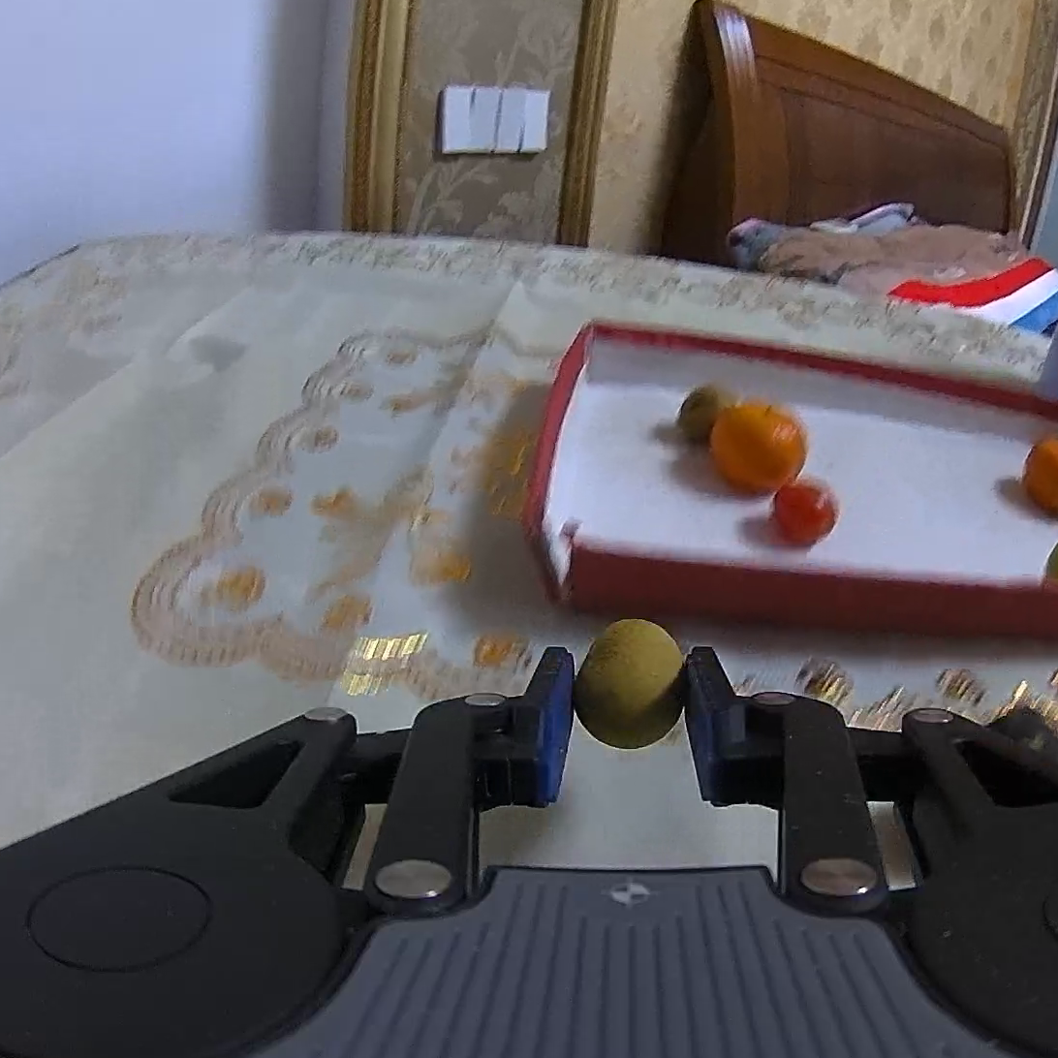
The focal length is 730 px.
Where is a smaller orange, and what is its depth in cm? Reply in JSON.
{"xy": [756, 439], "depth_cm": 31.6}
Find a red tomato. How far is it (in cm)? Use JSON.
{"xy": [804, 509], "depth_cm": 29.0}
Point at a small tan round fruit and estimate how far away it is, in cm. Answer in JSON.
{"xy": [626, 697], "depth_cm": 13.6}
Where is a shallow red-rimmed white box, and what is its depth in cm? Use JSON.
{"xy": [938, 544], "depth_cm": 31.5}
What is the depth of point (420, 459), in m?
0.319
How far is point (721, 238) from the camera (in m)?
1.238
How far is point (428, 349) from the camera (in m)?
0.425
